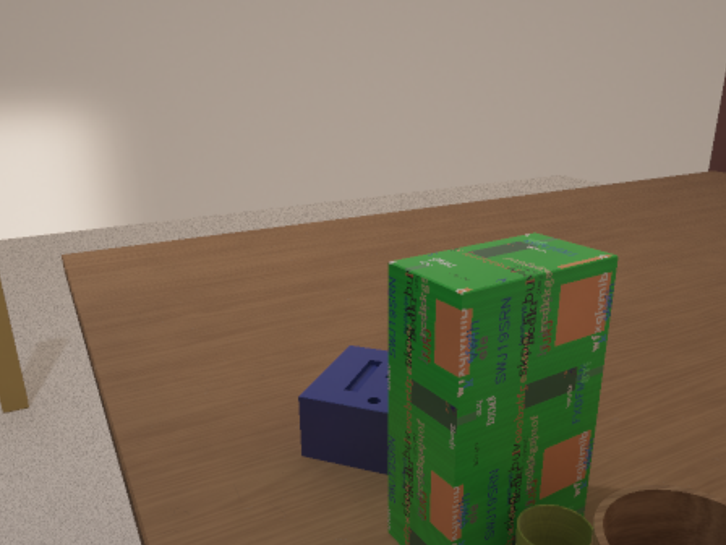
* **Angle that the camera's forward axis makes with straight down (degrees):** 72
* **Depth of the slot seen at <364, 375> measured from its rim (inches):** 0.2
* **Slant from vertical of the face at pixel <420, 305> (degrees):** 0
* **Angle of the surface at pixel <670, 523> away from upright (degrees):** 2
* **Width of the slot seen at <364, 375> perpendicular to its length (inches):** 0.4
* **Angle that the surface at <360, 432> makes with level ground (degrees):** 90
